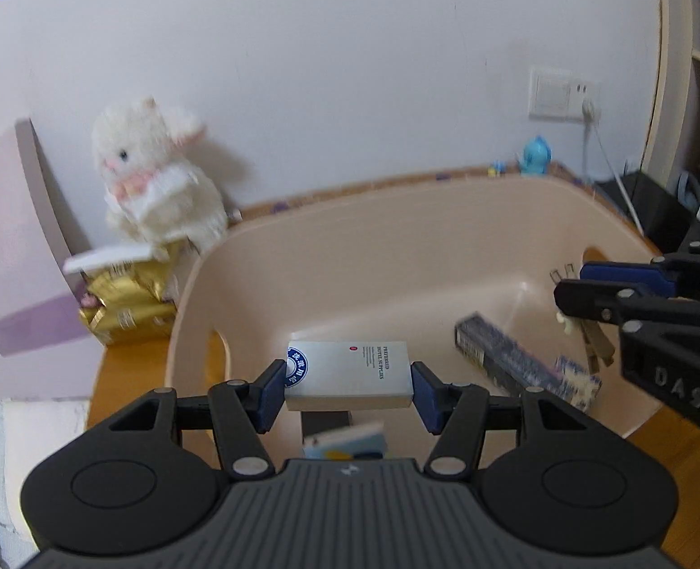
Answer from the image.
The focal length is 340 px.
camera range to the small white box at 350,374	143 millimeters
the point at 172,478 depth from viewpoint	50 millimeters
the beige plastic bin at 304,264 distance from viewpoint	259 millimeters
white plush rabbit (x, y)	156,174
which nearer the dark long box or the point at 564,165	The dark long box
